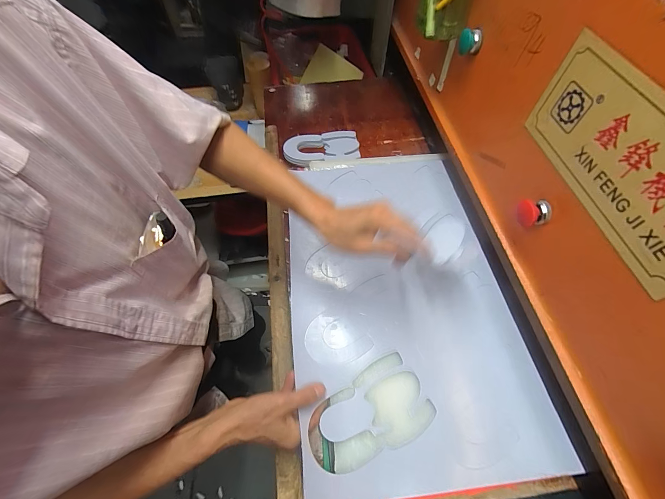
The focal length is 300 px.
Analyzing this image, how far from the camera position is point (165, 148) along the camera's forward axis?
0.330 meters

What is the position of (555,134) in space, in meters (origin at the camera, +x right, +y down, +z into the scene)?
(0.279, -0.143, 0.377)

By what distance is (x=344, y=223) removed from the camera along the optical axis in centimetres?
38.8

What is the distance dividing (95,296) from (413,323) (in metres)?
0.417

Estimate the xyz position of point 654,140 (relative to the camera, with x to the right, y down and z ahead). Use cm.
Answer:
(29.1, -9.8, 27.2)

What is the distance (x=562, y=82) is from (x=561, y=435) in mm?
455

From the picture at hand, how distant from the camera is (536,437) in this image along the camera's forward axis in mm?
408

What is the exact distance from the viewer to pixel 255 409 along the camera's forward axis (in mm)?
359

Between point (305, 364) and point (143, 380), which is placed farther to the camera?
point (305, 364)

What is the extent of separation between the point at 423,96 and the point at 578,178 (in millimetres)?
455

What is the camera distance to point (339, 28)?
3.983ft

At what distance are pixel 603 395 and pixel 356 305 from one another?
12.97 inches

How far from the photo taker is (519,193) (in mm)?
461

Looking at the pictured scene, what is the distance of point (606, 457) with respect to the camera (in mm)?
343

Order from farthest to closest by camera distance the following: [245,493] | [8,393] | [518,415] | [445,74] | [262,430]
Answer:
[245,493] > [445,74] > [518,415] > [262,430] > [8,393]

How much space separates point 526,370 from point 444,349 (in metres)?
0.119

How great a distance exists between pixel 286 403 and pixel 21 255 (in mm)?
299

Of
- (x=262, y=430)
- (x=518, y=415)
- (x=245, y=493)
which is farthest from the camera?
(x=245, y=493)

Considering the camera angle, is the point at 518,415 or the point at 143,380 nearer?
the point at 143,380

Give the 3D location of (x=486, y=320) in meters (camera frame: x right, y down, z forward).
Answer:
(0.254, 0.117, 0.495)

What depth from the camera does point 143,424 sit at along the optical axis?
297 mm

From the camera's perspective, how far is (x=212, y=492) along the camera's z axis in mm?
1114

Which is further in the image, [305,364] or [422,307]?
[422,307]
